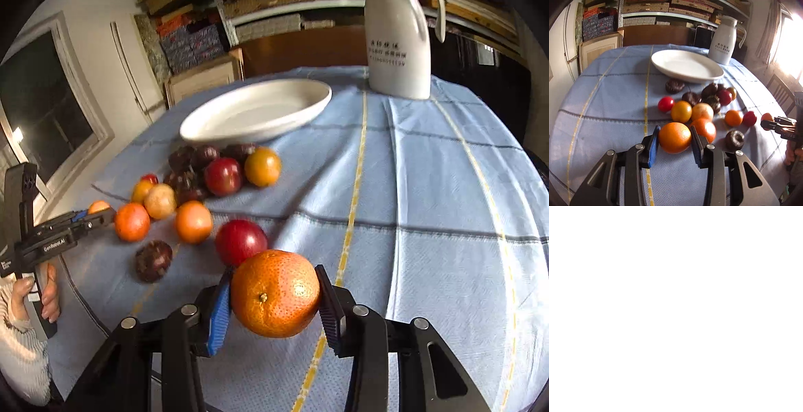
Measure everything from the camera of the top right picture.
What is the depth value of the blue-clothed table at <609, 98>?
19.0 centimeters.
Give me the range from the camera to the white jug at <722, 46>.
40.0 centimeters.
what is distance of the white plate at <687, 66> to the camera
34.1 centimeters.
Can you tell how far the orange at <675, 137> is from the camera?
9.3 centimeters.
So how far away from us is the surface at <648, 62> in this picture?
34.0 centimeters.
